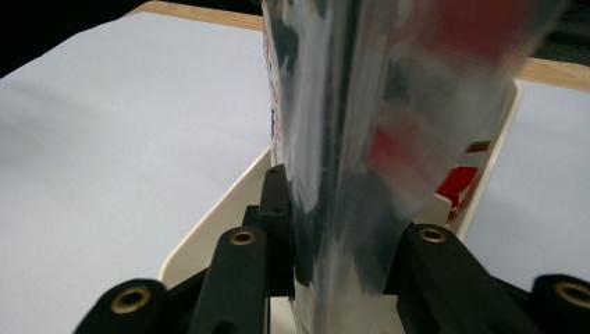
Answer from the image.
Pixel <409, 253> or pixel <67, 66>, which one's closer? -> pixel <409, 253>
How far does the camera sit from pixel <202, 32> (m)? Leave out the unit. -> 0.494
How far from the camera would you say pixel <377, 180> is (m)? Leave out the unit. -> 0.063
Compute the norm of the vector from pixel <409, 253> to pixel <418, 273>. Answer in m. Leave out the unit. -> 0.006
Say the depth of pixel <162, 43>. Answer in m. Leave out the unit. -> 0.488
What's the distance to pixel <401, 280> from the camera position (m)? Leave out the unit. -> 0.076
For this image, determine the depth of pixel <418, 273>. Answer in m. Leave out the unit. -> 0.066
Any idea how far pixel <401, 280> is from pixel <162, 43> (m)? Leave out the unit. -> 0.531
